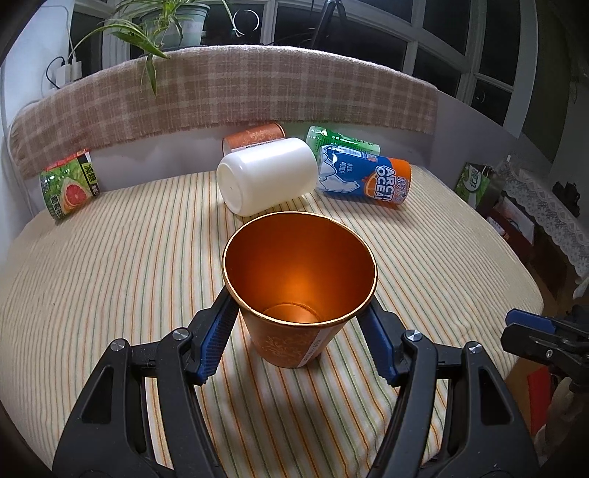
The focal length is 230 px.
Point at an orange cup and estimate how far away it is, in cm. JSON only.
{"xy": [299, 274], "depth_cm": 15.0}
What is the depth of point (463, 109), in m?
0.433
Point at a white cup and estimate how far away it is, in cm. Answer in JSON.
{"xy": [256, 178], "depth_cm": 20.8}
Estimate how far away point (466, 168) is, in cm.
59.2
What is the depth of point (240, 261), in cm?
11.7
